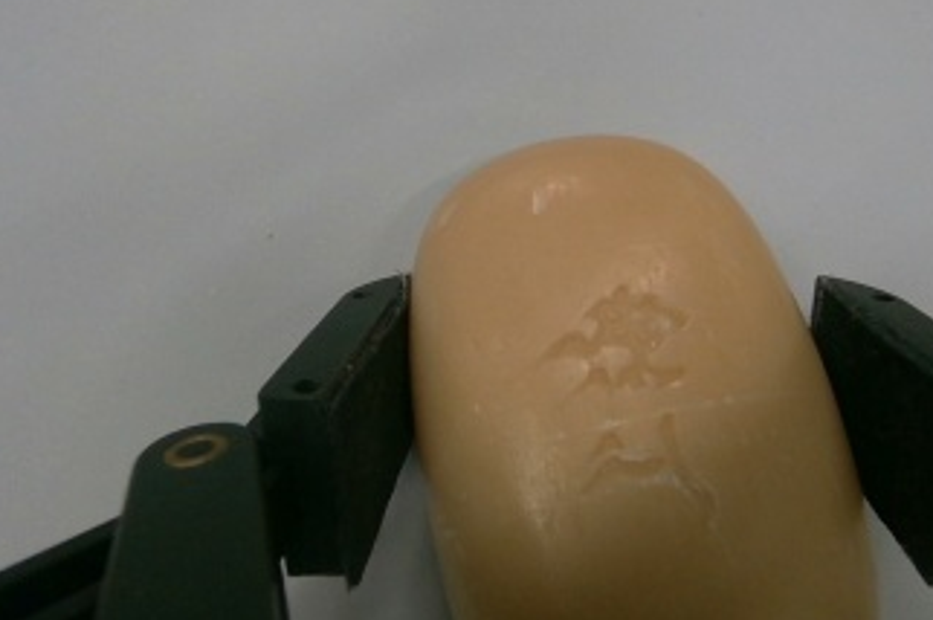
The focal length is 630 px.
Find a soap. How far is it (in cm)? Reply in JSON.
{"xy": [647, 496], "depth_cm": 6.5}
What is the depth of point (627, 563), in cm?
6.3
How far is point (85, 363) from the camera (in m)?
0.11
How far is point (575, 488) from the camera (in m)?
0.07
